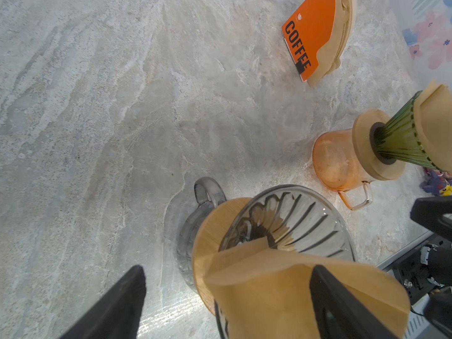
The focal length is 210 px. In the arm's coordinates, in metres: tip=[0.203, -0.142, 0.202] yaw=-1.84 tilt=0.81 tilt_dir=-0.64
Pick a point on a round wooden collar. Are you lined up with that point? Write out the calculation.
Round wooden collar: pixel (204, 245)
Going straight down, the gripper lands at: (173, 238)
Offset right in the image ≈ 0.013 m
Offset up in the image ≈ 0.003 m
Image right, in the arm's axes = (cos(yaw), sin(yaw)) = (cos(-1.84), sin(-1.84)) = (-0.266, -0.964)
Image up, in the arm's axes = (-sin(yaw), cos(yaw)) = (0.964, -0.266)
Move = offset right × image right + offset up × image up = 0.013 × (-0.266, -0.964) + 0.003 × (0.964, -0.266) = (-0.001, -0.013) m
New position = tip + move = (0.203, -0.142) + (-0.001, -0.013) = (0.202, -0.155) m
Length of the move = √((-0.001)² + (-0.013)²) = 0.013 m
Lined up (within 0.02 m)? 0.013 < 0.02, so yes
